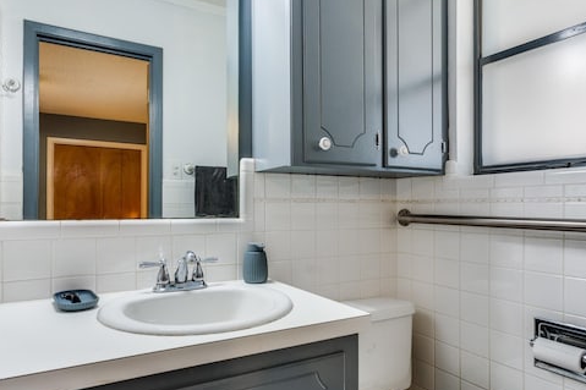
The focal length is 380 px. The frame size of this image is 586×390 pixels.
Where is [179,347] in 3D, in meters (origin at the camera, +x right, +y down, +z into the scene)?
(-0.22, 0.29, 0.70)

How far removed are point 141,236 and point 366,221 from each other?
98 centimetres

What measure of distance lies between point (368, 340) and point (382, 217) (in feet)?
1.88

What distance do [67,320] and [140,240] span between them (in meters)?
0.37

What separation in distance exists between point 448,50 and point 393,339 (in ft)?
3.96

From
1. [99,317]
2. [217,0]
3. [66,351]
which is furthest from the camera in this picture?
[217,0]

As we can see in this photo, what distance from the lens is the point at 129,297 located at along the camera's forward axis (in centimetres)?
107

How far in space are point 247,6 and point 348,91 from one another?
538 mm

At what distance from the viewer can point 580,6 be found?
1.34 metres

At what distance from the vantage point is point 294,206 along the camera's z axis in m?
1.52

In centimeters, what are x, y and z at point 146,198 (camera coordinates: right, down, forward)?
(-49, 1, 122)

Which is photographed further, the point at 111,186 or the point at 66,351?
the point at 111,186

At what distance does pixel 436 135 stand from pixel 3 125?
1.50 meters

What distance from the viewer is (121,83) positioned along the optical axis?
1.20 m

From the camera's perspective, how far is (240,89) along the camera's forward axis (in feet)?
4.69

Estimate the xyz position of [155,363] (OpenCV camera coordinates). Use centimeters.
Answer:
(-25, 31, 68)

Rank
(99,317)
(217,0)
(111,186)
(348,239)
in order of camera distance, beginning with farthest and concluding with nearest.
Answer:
(348,239) > (217,0) > (111,186) > (99,317)

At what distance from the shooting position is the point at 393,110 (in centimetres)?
142

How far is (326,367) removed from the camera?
897 millimetres

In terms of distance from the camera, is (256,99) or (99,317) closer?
(99,317)

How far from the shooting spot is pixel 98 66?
118 centimetres

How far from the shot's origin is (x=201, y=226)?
4.26 feet

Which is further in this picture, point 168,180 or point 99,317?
point 168,180
